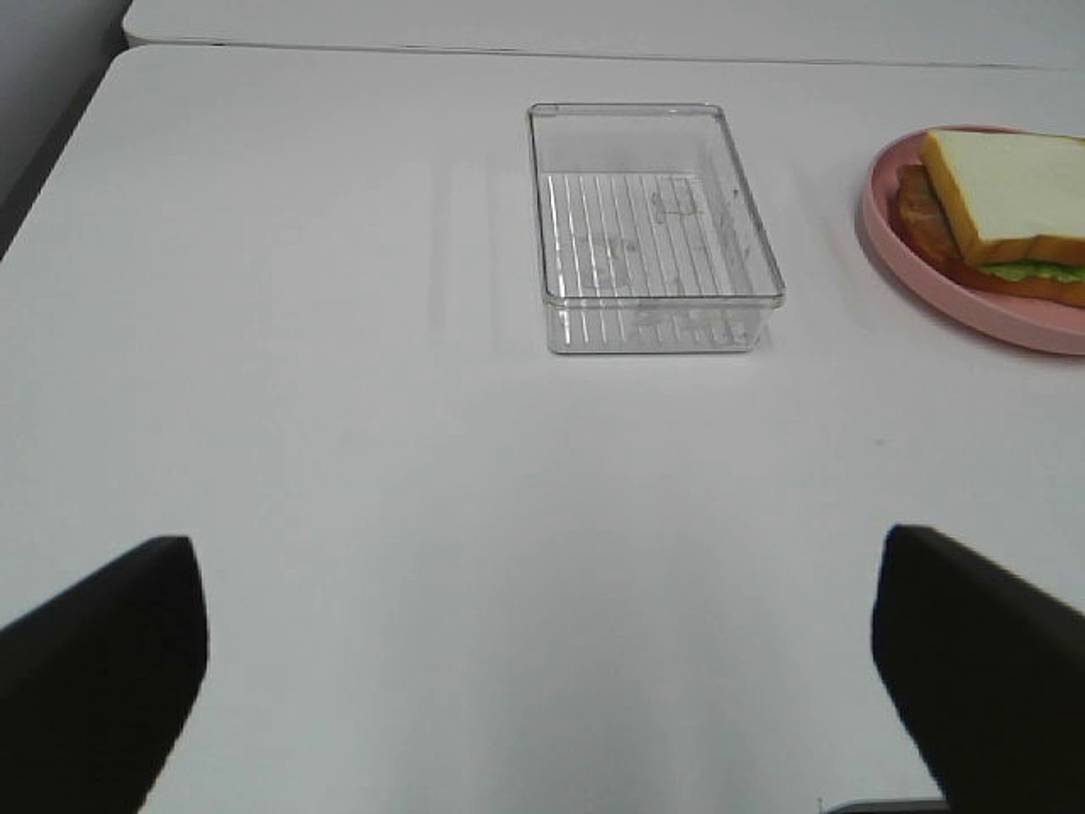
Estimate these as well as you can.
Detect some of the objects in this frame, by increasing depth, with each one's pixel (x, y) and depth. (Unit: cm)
pink plate: [1028, 323]; 47.9 cm
sandwich: [994, 212]; 51.6 cm
clear plastic basket: [651, 236]; 55.0 cm

